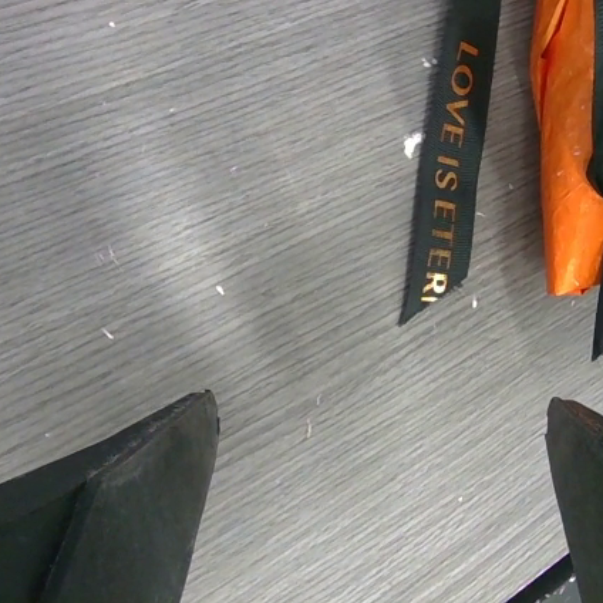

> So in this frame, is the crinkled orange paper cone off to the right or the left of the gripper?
right
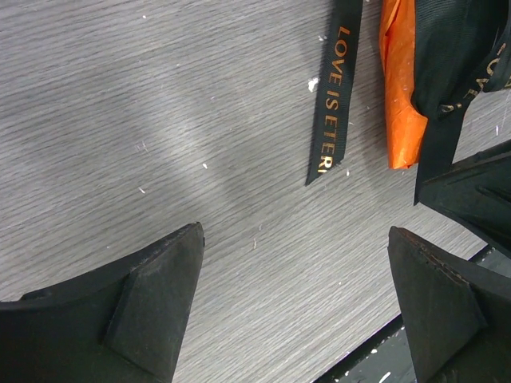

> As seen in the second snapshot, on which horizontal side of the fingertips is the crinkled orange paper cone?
right
